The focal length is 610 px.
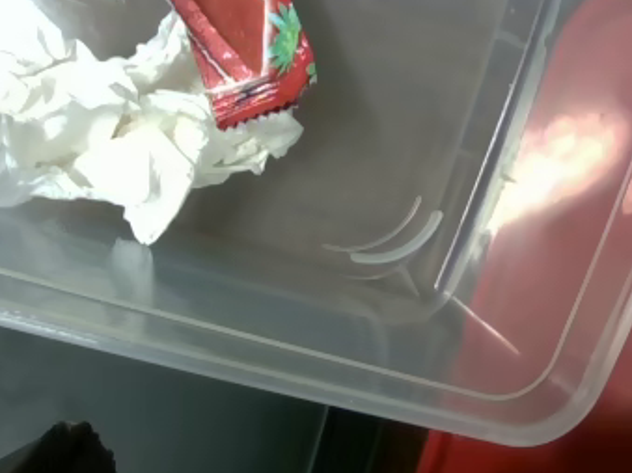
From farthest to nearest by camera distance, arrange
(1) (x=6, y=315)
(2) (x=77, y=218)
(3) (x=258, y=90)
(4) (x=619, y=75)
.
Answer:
1. (4) (x=619, y=75)
2. (2) (x=77, y=218)
3. (3) (x=258, y=90)
4. (1) (x=6, y=315)

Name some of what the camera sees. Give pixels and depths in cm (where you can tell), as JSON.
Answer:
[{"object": "red-and-white wrapper", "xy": [228, 17], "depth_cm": 17.4}, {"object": "clear tub", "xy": [623, 280]}]

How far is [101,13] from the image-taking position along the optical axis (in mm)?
211

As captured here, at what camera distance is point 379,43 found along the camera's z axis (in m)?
0.220

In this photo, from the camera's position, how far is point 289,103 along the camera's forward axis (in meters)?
0.167

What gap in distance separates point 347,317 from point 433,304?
34 millimetres

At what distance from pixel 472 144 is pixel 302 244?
0.075m

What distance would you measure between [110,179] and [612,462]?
233 millimetres

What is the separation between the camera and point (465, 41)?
22.2 centimetres

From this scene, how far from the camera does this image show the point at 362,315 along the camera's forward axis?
23.1 centimetres

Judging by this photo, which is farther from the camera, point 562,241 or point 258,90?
point 562,241

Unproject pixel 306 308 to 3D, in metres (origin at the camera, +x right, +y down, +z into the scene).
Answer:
(-0.003, 0.027, 0.228)

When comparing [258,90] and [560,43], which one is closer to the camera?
[258,90]

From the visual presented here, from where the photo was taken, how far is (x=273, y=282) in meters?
0.228

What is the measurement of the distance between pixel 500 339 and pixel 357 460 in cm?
7.5

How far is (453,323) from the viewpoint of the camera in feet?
0.740

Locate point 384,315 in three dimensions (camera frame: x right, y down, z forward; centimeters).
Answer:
(2.7, 3.1, 23.2)

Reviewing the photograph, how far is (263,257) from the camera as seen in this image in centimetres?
22.7
